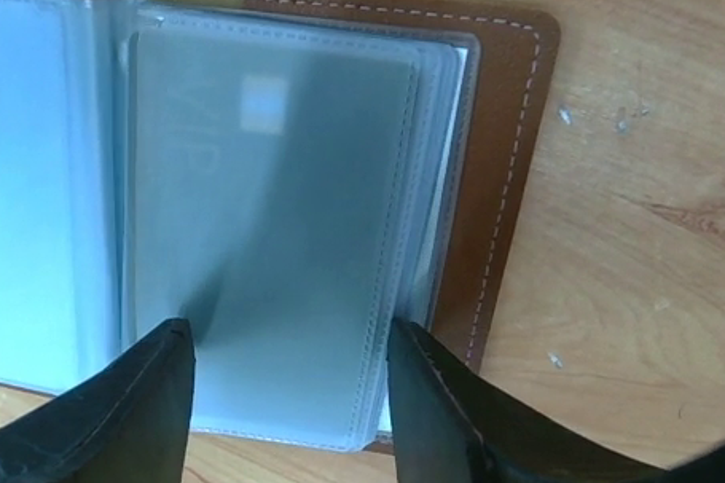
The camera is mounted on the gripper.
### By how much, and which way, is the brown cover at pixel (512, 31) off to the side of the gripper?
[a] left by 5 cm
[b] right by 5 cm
b

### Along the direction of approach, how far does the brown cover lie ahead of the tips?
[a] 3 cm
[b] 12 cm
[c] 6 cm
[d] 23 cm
a

